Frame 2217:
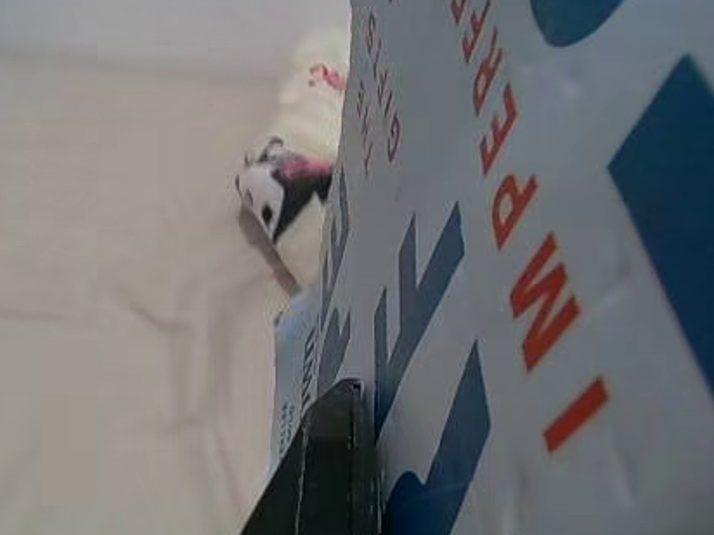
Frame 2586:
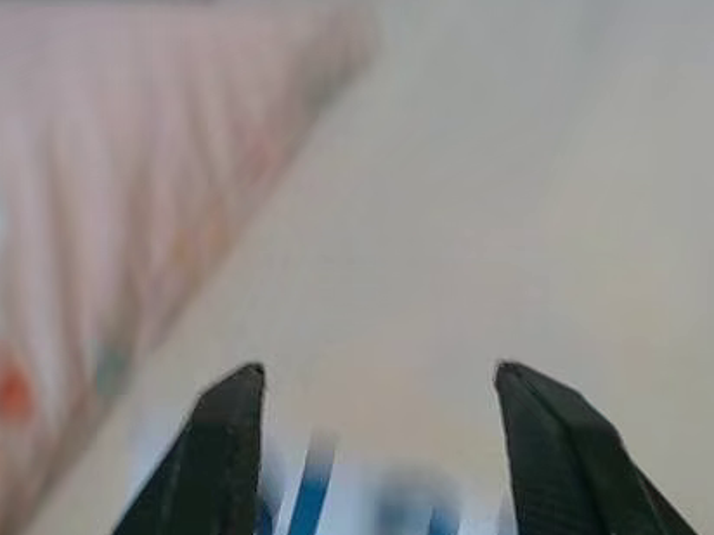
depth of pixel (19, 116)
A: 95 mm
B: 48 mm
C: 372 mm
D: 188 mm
C
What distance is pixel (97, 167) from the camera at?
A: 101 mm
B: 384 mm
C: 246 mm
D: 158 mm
B
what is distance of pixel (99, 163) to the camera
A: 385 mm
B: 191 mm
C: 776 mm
A
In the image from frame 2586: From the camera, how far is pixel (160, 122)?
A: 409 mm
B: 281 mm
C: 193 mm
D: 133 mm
A
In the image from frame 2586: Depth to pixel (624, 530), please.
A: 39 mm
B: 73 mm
B
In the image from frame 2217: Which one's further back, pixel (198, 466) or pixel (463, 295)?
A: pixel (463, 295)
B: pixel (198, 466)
B
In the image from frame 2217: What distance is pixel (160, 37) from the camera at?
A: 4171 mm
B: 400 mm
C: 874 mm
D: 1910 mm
C
